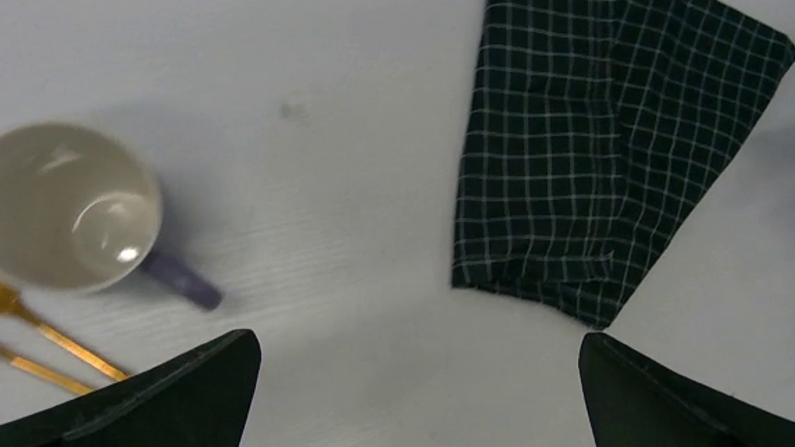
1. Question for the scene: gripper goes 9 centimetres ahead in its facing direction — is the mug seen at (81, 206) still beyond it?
Yes
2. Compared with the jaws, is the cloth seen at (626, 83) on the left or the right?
Easy: right.
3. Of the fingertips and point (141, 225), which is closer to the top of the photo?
Point (141, 225) is nearer the top of the photo than the fingertips.
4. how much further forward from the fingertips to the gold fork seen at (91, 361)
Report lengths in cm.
About 8.7 centimetres, forward only.
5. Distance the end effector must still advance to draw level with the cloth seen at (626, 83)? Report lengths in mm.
329 millimetres in the pointing direction.
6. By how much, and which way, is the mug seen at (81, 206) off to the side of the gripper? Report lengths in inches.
I'd say 8.3 inches to the left.
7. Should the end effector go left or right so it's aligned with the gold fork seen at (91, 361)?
The gold fork seen at (91, 361)? left.
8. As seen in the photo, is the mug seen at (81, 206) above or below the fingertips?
In the photo, the mug seen at (81, 206) is above the fingertips.
